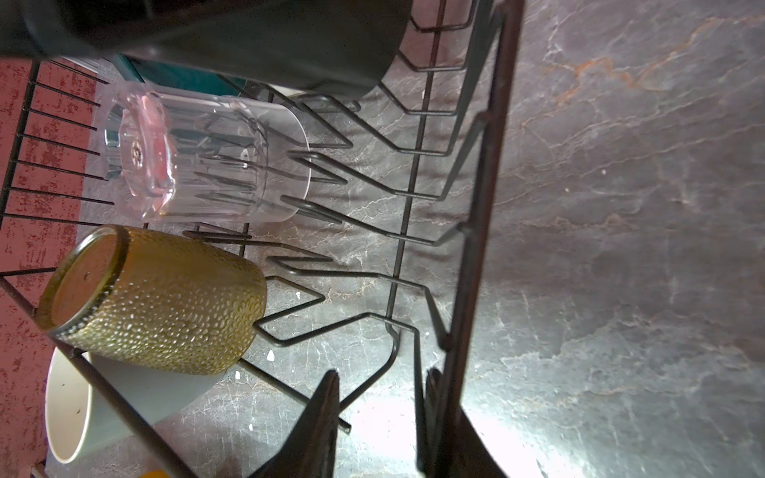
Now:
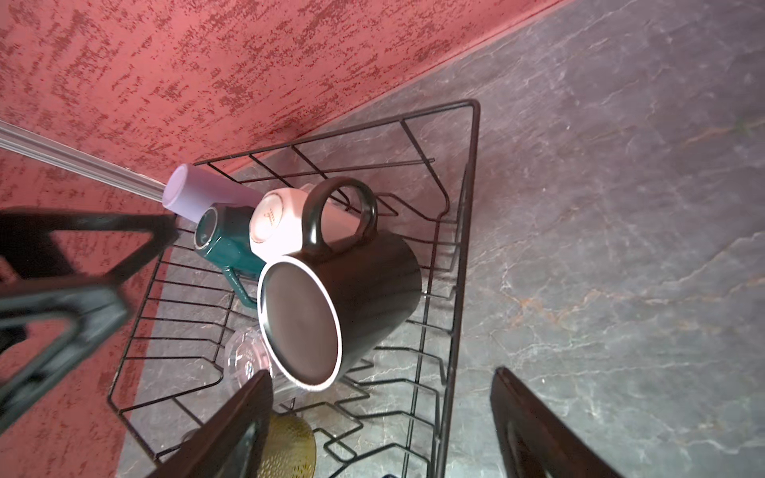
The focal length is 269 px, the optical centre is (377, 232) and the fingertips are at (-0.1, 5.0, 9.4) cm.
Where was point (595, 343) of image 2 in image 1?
[702, 100]
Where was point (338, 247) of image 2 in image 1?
out of view
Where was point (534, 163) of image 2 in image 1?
out of view
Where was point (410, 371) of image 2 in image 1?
[399, 180]
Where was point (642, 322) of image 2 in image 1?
out of view
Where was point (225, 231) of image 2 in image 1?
out of view
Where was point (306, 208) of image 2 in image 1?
out of view
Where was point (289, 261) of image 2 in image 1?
out of view
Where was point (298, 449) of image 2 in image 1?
[231, 280]
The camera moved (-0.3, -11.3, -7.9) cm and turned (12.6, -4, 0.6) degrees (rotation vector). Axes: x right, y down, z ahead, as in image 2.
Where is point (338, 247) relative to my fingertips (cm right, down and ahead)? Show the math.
Match in image 1: out of view, so can't triangulate
Depth by eye ~ 18.2 cm
Right of the camera = (x - centre x) * depth / focal length = (338 - 377) * 18.2 / 269 = -2.6 cm
Down from the camera = (y - centre y) * depth / focal length = (247 - 232) * 18.2 / 269 = 1.0 cm
From the fingertips = (right, down, depth) - fingertips = (-2.6, 1.0, 18.2) - (-0.1, 5.0, 9.4) = (-2.5, -4.0, 8.8) cm
Between the fingers? no
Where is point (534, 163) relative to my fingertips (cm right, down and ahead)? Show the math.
Match in image 1: out of view, so can't triangulate
Depth by eye ~ 26.8 cm
Right of the camera ~ 15.7 cm
Down from the camera ~ -6.5 cm
From the fingertips = (right, down, depth) - fingertips = (15.7, -6.5, 26.8) - (-0.1, 5.0, 9.4) = (15.8, -11.5, 17.4) cm
Between the fingers? no
